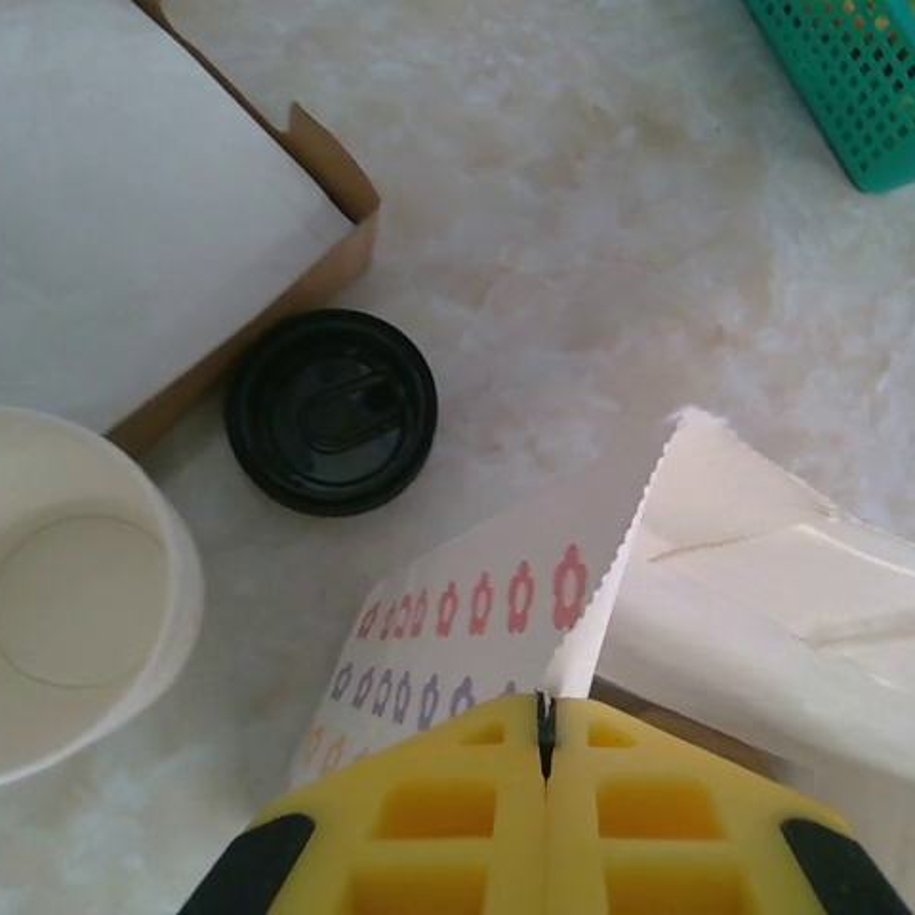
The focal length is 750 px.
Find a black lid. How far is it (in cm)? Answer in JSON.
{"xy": [332, 399], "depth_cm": 33.9}
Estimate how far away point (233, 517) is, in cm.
33.7
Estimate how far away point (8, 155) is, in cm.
30.9
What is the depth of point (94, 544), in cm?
27.0
